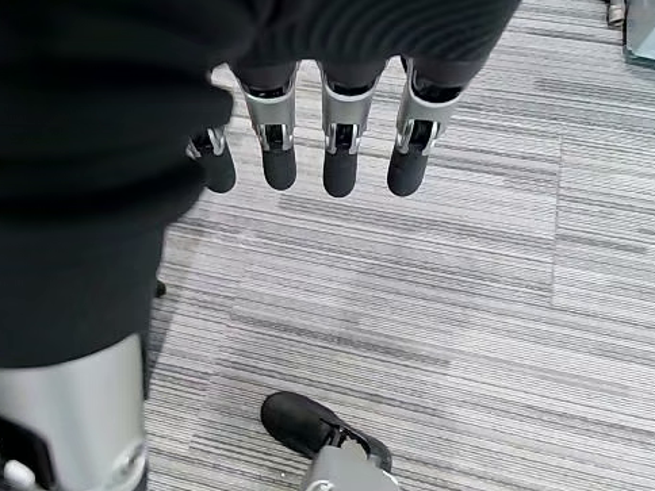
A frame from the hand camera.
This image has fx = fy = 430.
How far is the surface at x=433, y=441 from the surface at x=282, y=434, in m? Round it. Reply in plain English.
The direct distance between the surface at x=433, y=441 and the surface at x=282, y=434 works out to 0.20 m.
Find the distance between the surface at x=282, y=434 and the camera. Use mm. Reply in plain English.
The range from the camera to the surface at x=282, y=434 is 548 mm.
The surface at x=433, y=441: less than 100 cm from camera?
yes
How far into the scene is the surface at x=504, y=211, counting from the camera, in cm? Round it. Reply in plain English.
In camera coordinates, the surface at x=504, y=211 has a depth of 69 cm.
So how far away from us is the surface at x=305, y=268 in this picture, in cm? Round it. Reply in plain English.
From the viewpoint of this photo, the surface at x=305, y=268 is 66 cm away.
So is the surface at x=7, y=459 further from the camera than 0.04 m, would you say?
yes
